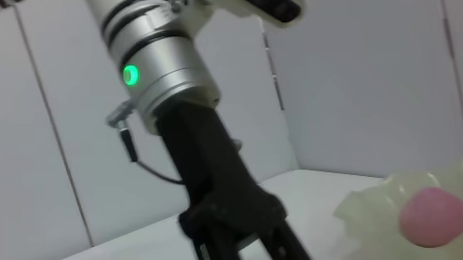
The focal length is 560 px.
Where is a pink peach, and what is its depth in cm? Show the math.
Pixel: (434, 214)
Edge pixels: (405, 237), (459, 198)
Size in pixels = √((459 − 405)² + (237 − 198)²) = 67 px
True size ≈ 6.3 cm
Depth = focal length × true size ÷ size in pixels = 560 × 6.3 ÷ 67 = 52.7 cm
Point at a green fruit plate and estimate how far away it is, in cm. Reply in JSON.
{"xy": [392, 228], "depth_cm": 59.3}
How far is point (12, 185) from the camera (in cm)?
88.4
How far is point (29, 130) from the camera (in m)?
0.89
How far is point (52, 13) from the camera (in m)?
0.88
